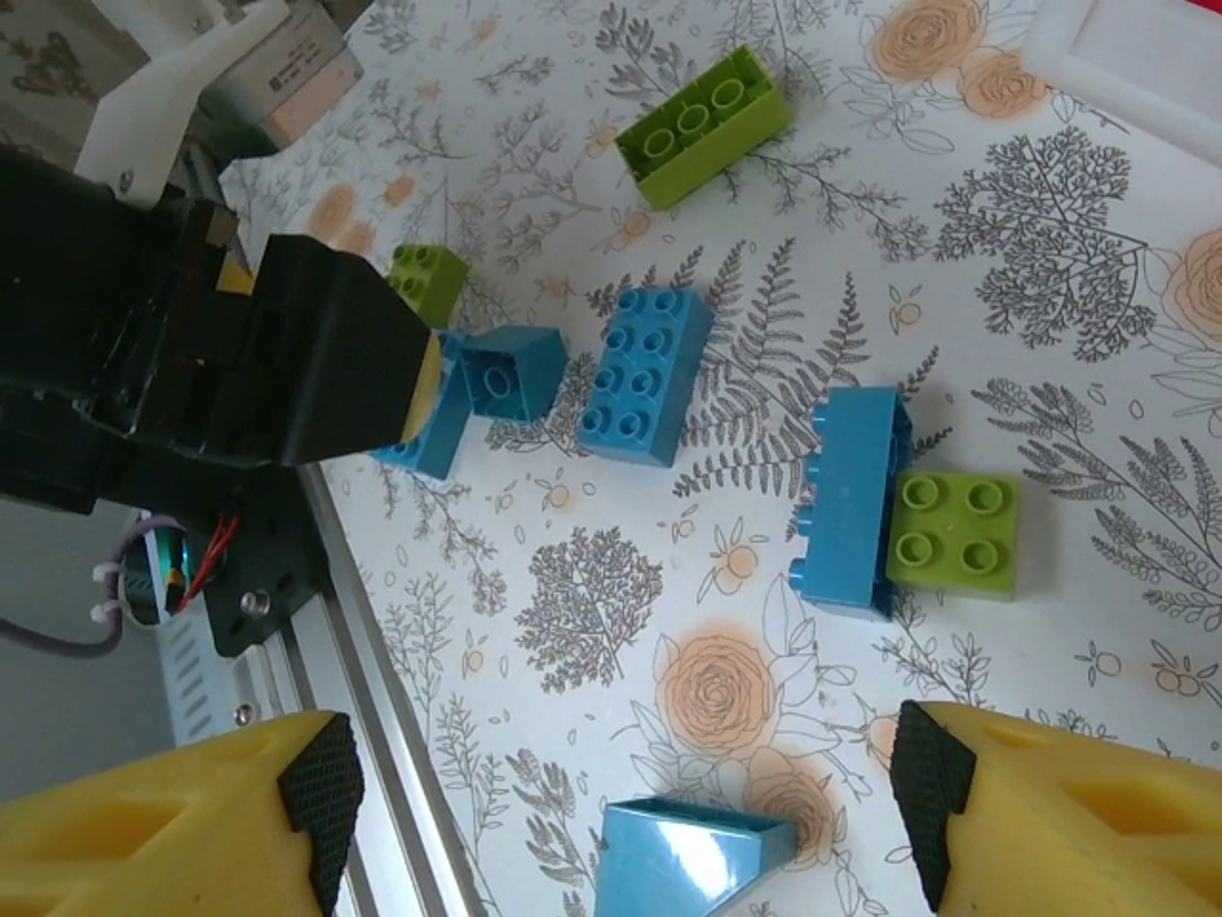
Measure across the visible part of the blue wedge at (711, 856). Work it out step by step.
True size: about 5.4 cm
Edge pixels: (598, 856), (791, 856)
Size in pixels = 791 - 598 = 193 px
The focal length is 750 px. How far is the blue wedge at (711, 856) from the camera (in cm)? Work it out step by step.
Depth = focal length * true size / size in pixels = 750 * 5.4 / 193 = 21.0 cm
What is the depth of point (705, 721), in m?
0.24
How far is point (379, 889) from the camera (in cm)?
28.0
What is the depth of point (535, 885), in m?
0.25
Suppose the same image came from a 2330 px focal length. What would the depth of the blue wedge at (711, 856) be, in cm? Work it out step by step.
Depth = focal length * true size / size in pixels = 2330 * 5.4 / 193 = 65.2 cm
